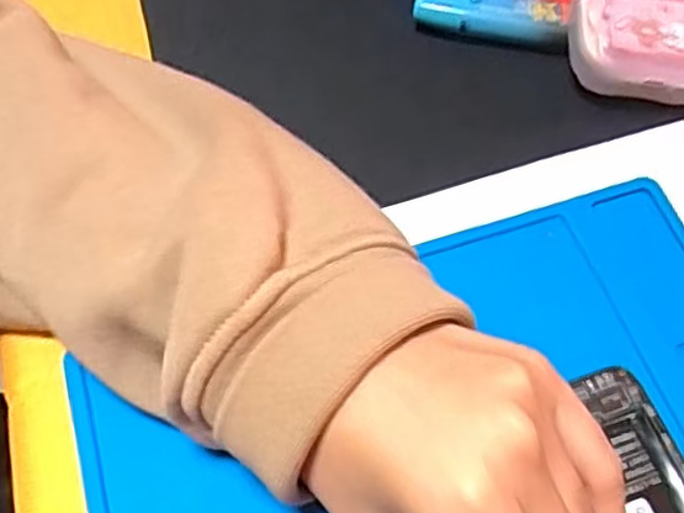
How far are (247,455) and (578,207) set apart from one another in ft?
0.531

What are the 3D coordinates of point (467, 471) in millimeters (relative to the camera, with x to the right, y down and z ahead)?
(29, 49, 174)

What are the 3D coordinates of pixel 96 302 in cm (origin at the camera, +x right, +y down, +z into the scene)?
(-7.1, 1.4, 23.1)

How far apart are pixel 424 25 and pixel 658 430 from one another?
20.2 centimetres

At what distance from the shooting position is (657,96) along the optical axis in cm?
31.7

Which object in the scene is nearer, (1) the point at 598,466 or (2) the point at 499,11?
(1) the point at 598,466

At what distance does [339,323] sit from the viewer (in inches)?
8.33

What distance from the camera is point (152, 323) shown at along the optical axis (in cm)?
22.6

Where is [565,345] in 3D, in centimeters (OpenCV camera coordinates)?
(8.0, 3.2, 27.4)

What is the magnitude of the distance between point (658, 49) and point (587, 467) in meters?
0.179

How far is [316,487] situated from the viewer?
21.4 centimetres

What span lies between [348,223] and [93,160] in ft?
0.270

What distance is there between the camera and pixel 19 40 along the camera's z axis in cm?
28.1

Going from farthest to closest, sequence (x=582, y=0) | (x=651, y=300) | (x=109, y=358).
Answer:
1. (x=582, y=0)
2. (x=651, y=300)
3. (x=109, y=358)

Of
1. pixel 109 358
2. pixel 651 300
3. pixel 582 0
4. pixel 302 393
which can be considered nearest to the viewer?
pixel 302 393

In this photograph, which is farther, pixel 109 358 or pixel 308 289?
pixel 109 358

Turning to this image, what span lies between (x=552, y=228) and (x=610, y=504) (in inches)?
4.52

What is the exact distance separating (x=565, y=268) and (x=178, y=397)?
149mm

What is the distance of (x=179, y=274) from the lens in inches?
8.62

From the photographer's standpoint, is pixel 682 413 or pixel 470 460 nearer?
pixel 470 460

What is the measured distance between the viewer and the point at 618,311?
0.276m

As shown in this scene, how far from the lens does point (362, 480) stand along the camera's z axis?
194 millimetres

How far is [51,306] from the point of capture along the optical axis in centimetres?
24.5
